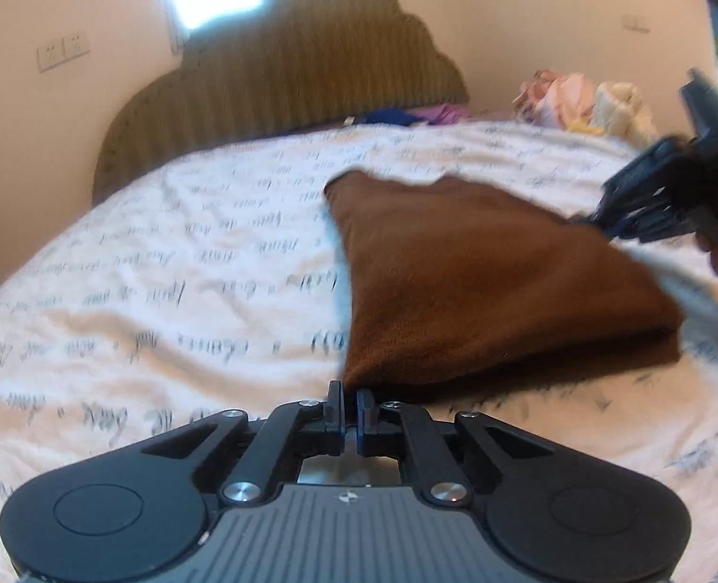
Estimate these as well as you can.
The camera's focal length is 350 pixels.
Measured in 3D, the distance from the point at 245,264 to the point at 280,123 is 1.081 m.
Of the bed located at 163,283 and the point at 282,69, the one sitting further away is the point at 282,69.
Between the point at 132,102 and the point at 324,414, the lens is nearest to the point at 324,414.
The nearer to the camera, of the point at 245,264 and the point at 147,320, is the point at 147,320.
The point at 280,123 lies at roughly 1.161 m from the camera.
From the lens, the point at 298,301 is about 0.225 m away.
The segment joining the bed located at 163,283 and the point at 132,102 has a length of 0.912 m.
